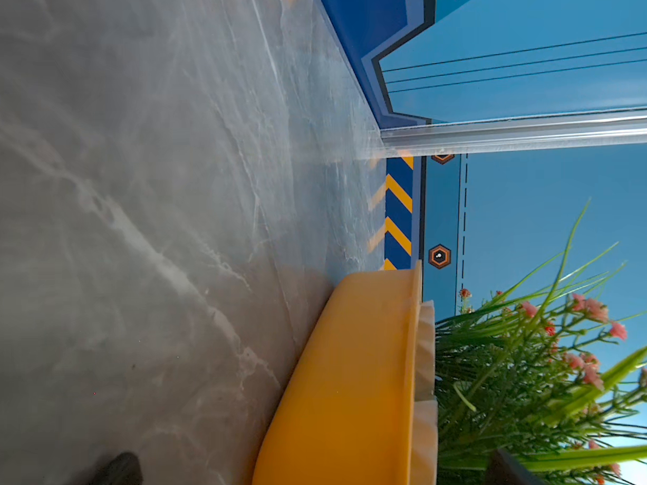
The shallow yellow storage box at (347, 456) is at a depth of 15 centimeters.
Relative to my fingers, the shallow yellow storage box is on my right.
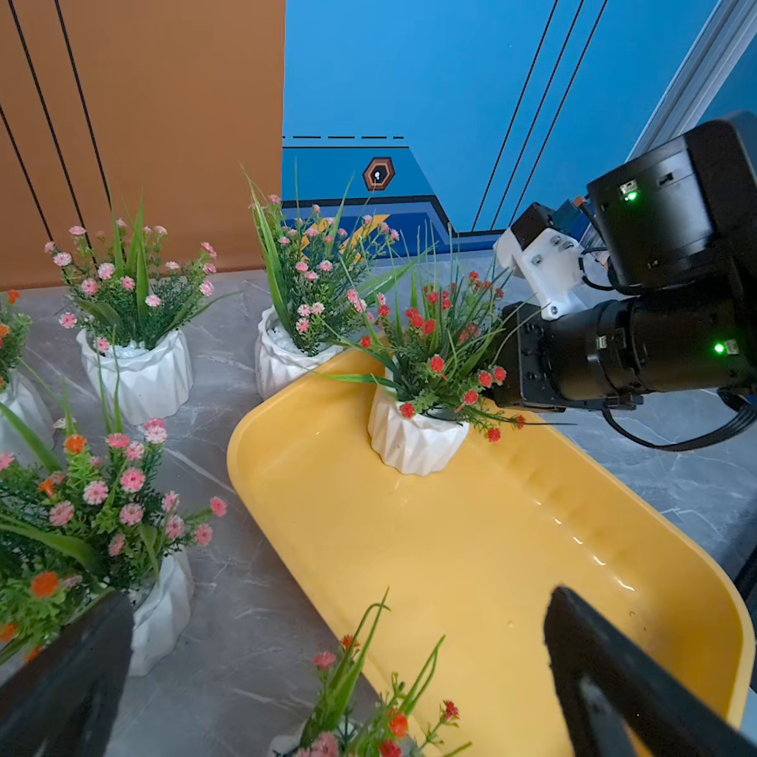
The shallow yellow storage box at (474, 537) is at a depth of 38 centimeters.
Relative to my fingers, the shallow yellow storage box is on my right.
